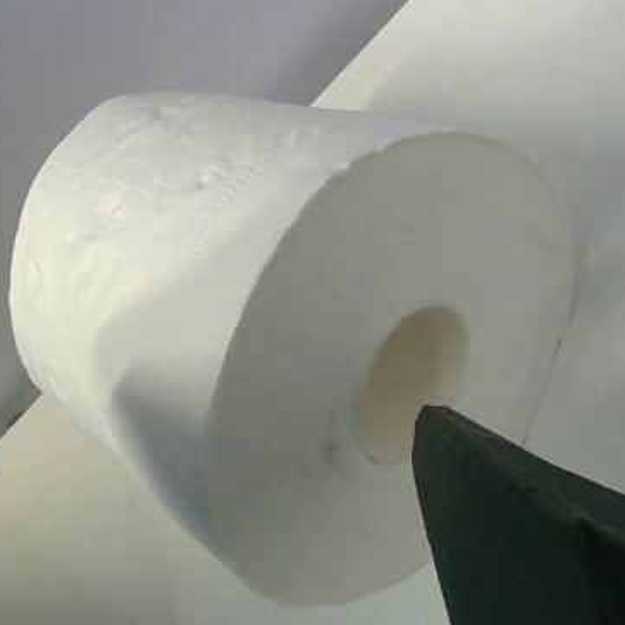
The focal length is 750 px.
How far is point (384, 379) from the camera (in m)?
0.16
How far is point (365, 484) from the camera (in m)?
0.16
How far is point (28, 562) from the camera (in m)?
0.42
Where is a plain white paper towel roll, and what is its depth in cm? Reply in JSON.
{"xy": [290, 274], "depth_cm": 12.3}
